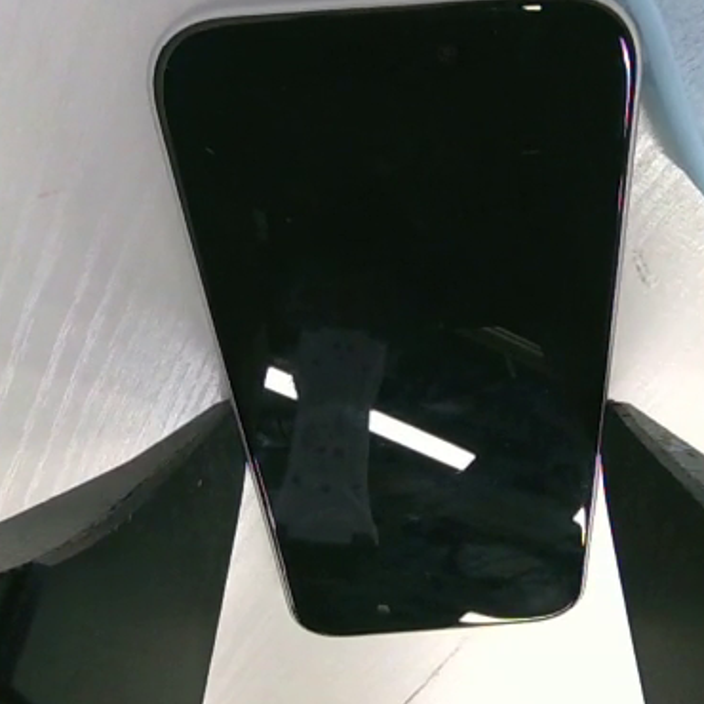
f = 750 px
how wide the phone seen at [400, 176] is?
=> The real-world width of the phone seen at [400, 176] is close to 6.8cm.
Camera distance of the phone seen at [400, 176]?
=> Along the camera's viewing axis, the phone seen at [400, 176] is 11.3cm out.
